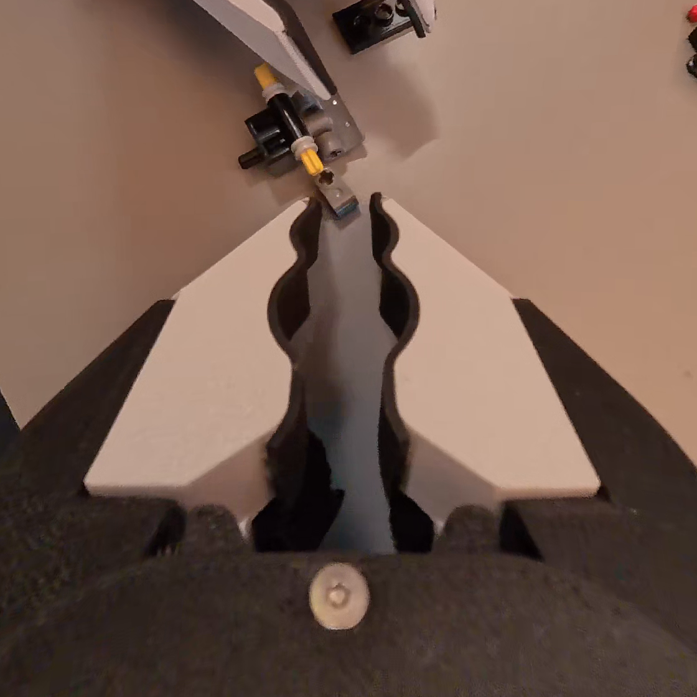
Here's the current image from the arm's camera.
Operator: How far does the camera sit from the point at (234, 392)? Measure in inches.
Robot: The depth is 3.1 in.
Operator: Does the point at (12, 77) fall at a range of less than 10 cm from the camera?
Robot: No.
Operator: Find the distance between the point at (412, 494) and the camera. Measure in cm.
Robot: Maybe 8.1 cm.
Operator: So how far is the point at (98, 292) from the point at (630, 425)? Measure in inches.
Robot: About 5.9 in, straight-line.
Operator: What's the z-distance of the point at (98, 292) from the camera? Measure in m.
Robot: Around 0.160 m.
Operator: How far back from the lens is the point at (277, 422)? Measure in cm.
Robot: It's 7.5 cm away.
